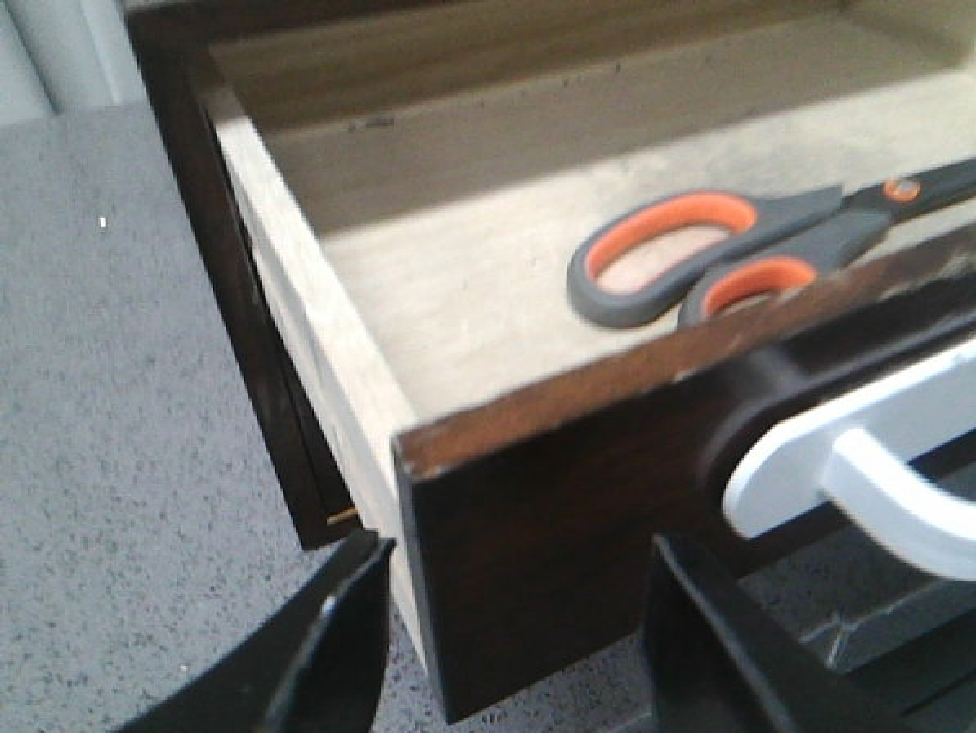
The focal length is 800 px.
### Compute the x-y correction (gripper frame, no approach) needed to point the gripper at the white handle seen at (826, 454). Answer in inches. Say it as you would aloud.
two inches to the right, zero inches up

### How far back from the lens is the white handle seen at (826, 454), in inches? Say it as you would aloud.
six inches

